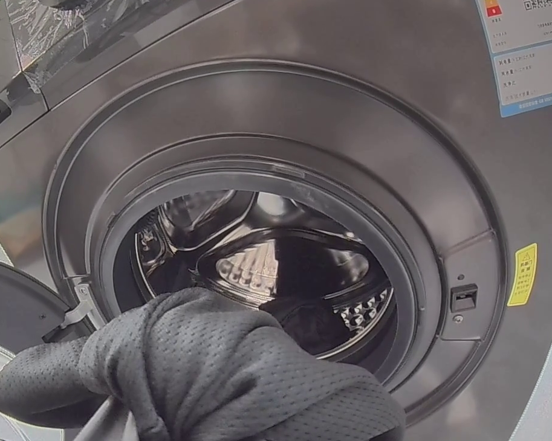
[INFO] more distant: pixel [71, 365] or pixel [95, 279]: pixel [95, 279]
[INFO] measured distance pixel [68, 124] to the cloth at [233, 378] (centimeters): 24.6
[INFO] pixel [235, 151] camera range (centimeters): 22.3
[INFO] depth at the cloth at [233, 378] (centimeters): 6.8
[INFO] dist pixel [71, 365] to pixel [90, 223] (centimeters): 23.3
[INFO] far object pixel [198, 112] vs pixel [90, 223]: pixel [90, 223]
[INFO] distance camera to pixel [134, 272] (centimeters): 35.9
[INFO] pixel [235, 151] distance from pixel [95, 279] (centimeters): 21.9
